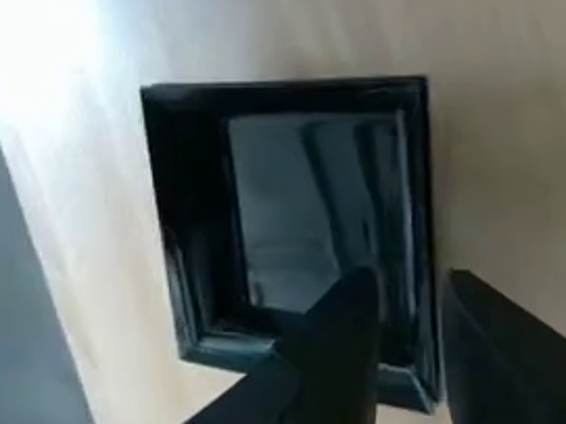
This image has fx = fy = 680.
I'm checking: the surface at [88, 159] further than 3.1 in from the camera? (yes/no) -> Yes.
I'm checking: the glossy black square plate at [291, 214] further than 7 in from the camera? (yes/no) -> No.
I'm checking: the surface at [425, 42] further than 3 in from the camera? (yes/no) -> Yes.
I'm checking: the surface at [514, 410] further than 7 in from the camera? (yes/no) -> No.
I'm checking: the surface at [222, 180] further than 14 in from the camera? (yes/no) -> No.
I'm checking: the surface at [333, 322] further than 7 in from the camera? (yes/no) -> No.
